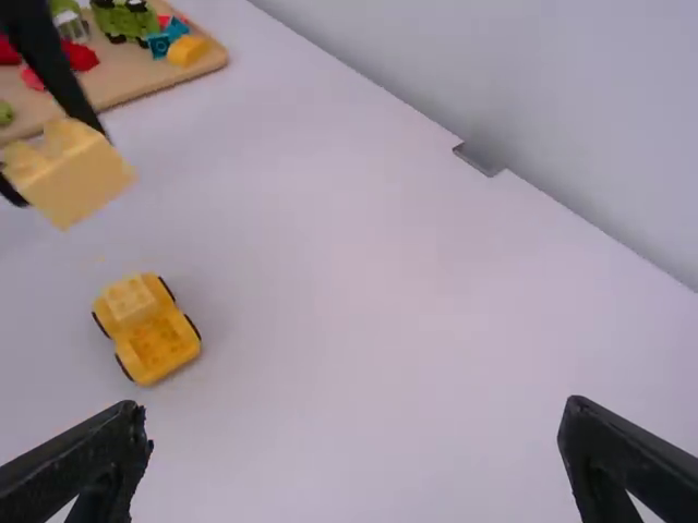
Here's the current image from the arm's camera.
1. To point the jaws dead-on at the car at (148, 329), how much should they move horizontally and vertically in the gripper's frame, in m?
0.16 m left; 0.12 m down.
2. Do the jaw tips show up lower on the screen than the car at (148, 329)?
Yes.
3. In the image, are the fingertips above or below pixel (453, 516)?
Above.
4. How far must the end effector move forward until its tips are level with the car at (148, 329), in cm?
21 cm.
